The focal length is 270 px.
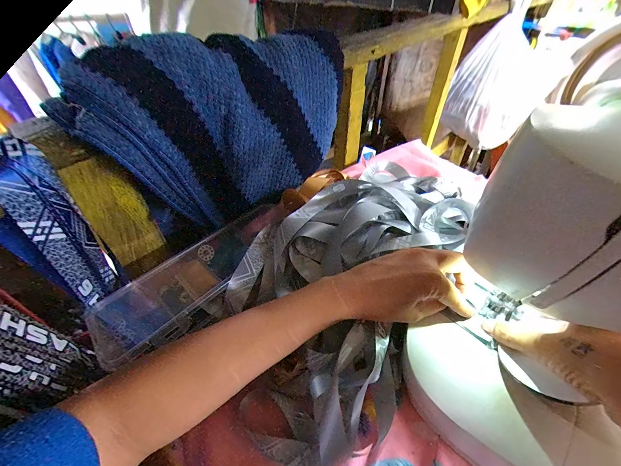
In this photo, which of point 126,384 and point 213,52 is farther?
point 213,52

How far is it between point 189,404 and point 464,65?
48.58 inches

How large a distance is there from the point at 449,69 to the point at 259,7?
685mm

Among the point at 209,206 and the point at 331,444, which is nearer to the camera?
the point at 331,444

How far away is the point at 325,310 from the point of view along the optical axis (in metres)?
0.241

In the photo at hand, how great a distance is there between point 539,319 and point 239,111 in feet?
1.214

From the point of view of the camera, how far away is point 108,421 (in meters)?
0.194

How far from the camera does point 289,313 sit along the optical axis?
243 mm

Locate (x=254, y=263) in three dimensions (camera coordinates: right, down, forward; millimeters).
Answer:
(-64, 35, 304)

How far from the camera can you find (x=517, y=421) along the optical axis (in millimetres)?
213

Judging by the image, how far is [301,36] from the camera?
1.158 feet

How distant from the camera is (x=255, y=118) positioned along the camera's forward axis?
31.9 centimetres

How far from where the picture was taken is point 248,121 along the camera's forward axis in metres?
0.315

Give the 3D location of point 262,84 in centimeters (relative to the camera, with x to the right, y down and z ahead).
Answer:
(-5.6, -17.3, 31.4)

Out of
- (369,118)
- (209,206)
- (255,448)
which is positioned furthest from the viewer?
(369,118)

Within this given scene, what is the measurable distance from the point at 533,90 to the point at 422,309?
43.42 inches

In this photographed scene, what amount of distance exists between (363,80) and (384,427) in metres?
0.518

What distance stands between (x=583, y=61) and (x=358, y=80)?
1.259 metres

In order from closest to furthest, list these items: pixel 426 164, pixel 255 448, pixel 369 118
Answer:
pixel 255 448 < pixel 426 164 < pixel 369 118

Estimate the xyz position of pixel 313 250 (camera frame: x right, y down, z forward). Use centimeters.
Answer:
(0.3, 2.1, 31.8)

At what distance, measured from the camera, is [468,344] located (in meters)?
0.250

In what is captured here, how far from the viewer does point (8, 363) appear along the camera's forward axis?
0.193 m

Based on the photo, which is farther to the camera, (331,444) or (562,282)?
(331,444)
